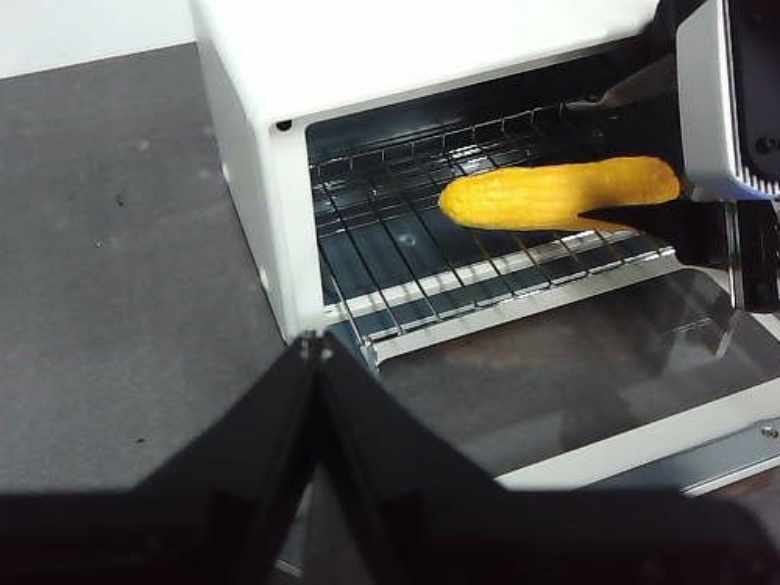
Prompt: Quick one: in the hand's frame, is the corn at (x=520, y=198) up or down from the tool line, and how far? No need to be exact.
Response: down 6 cm

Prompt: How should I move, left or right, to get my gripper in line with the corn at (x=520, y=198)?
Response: right

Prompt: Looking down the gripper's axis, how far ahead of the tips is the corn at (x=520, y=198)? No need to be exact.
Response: 27 cm

